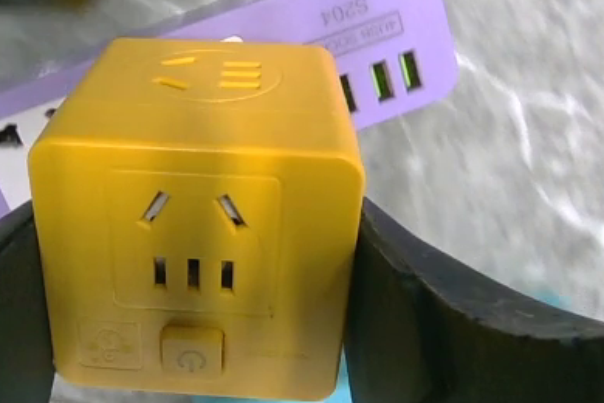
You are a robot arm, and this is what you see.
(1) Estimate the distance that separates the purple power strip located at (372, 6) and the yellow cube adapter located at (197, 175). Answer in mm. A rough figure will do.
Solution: About 98 mm apart.
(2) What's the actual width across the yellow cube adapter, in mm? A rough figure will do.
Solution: It measures about 57 mm.
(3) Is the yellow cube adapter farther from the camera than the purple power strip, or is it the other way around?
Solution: The purple power strip sits farther back.
